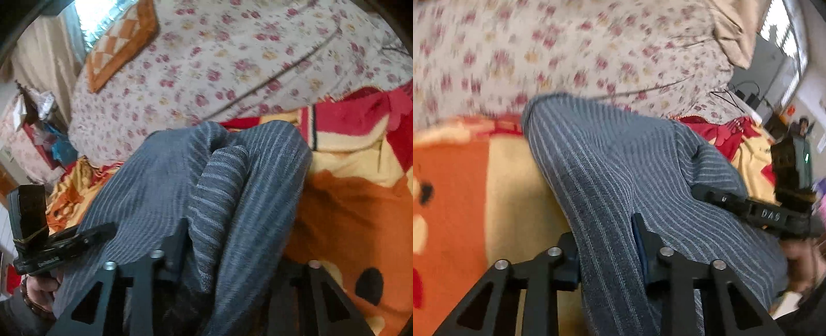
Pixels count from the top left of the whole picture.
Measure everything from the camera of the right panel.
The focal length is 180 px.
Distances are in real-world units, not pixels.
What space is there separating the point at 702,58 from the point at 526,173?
60.9 cm

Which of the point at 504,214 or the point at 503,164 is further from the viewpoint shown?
the point at 503,164

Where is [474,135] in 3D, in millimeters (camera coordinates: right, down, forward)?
(-220, -54, 202)

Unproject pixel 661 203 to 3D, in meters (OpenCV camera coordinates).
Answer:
(0.039, 0.033, 0.160)

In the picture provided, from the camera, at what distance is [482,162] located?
16.6cm

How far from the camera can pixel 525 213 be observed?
0.139m

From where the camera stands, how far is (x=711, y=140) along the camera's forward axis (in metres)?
0.387

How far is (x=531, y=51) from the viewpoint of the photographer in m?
0.240

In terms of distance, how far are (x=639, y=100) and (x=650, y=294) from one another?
15.31 inches

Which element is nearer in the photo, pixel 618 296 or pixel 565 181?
pixel 618 296

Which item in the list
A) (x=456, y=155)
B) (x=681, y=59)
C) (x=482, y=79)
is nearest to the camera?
(x=456, y=155)

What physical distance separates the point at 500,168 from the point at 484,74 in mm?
188

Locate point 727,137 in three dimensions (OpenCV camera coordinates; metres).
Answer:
(0.272, -0.078, 0.385)

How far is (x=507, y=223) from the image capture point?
12.6cm

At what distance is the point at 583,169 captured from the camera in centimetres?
11.9

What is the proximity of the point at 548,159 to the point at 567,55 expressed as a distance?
25.9 cm

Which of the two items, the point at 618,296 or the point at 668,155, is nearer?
the point at 618,296

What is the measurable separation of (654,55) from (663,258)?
0.463m

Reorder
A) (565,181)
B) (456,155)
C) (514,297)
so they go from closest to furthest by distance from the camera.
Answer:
(514,297) → (565,181) → (456,155)

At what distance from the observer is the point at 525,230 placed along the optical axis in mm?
128

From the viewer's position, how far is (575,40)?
282 millimetres

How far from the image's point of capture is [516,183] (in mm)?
162

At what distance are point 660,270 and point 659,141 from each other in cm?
15.9
